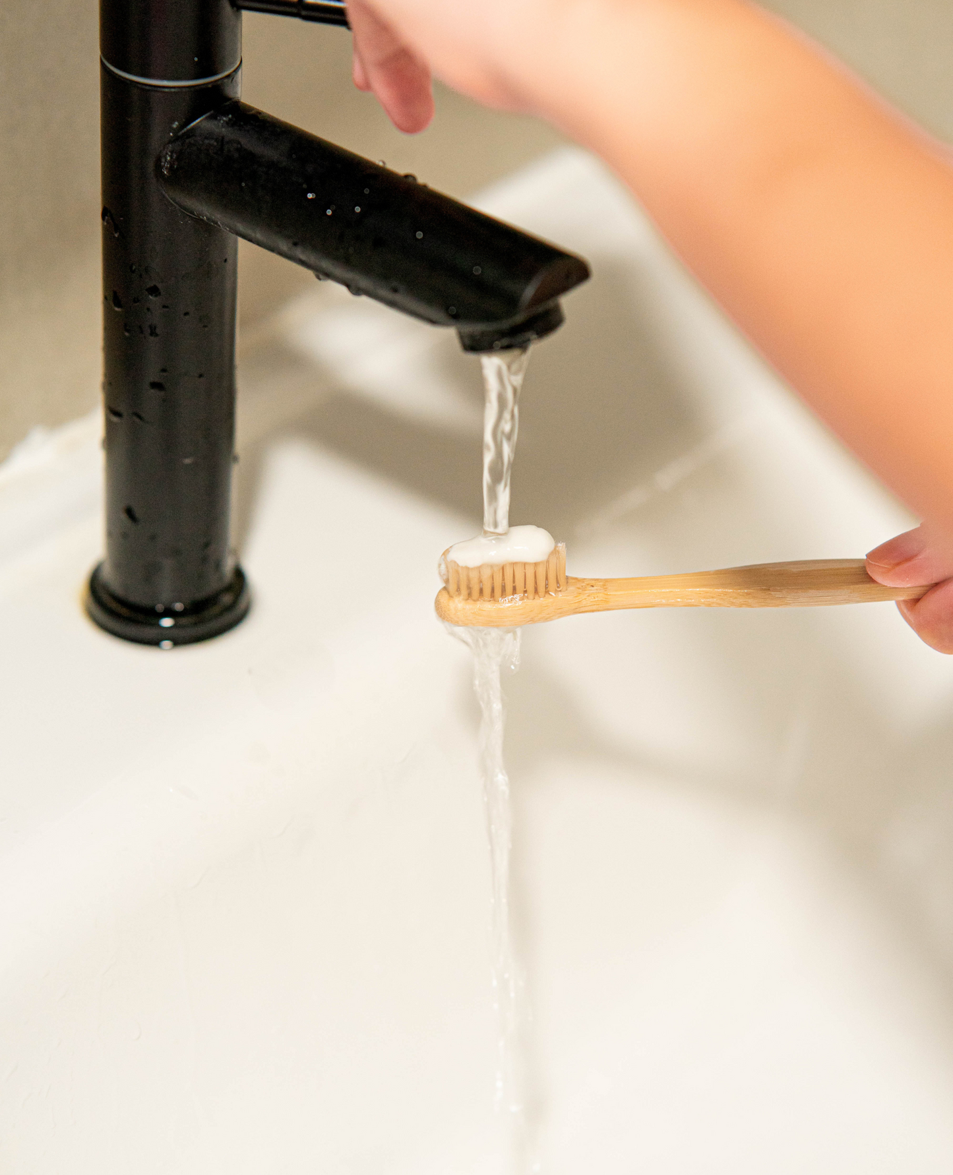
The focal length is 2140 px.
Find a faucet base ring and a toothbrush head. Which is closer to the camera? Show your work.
Faucet base ring: at (168, 617), depth ≈ 64.6 cm
Toothbrush head: at (500, 591), depth ≈ 55.5 cm
Comparison: 55.5 < 64.6
Answer: toothbrush head
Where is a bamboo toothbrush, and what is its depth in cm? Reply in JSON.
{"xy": [609, 596], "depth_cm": 56.5}
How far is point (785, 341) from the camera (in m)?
0.46
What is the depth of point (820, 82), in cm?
45.9
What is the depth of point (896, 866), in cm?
78.7
